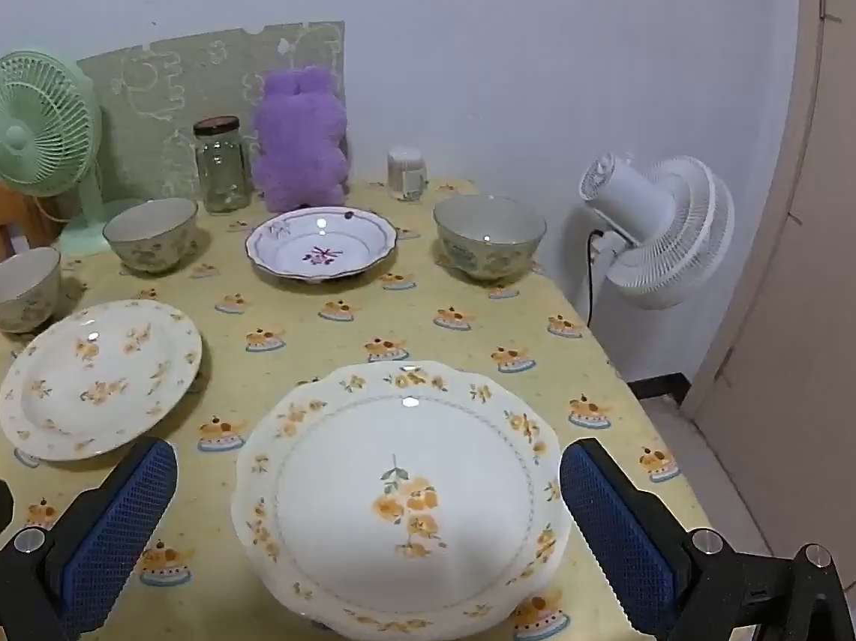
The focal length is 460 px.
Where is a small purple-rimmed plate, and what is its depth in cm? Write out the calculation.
Position in the image: (305, 244)
Edges: (247, 250), (396, 238)
Apparent span = √((396 - 247)² + (250 - 238)²) = 149 px
Actual span ≈ 17.4 cm
Depth = focal length · actual span / apparent span = 460 · 17.4 / 149 = 53.7 cm
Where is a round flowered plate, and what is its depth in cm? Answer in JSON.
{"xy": [397, 501], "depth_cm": 28.7}
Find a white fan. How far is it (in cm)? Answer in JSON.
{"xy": [668, 213], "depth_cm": 63.8}
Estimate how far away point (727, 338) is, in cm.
101.2
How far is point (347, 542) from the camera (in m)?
0.260
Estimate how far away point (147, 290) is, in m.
0.512
